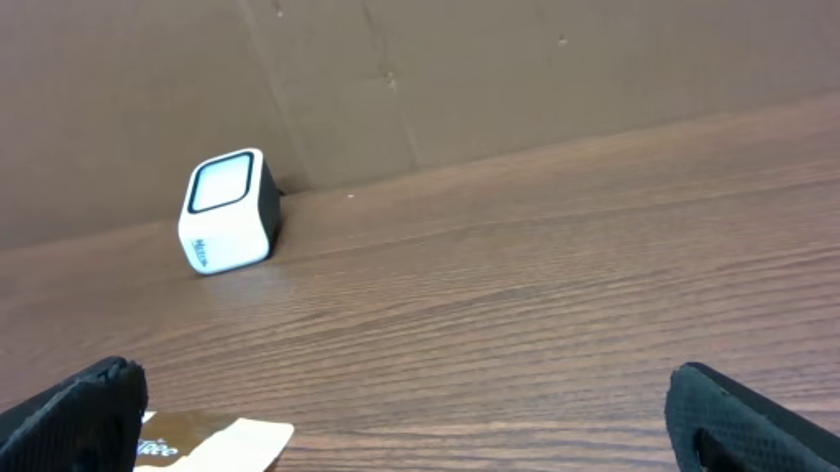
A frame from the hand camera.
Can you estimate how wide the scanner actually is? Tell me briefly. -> My estimate is 121 mm.
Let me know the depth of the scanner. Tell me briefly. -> Approximately 550 mm.
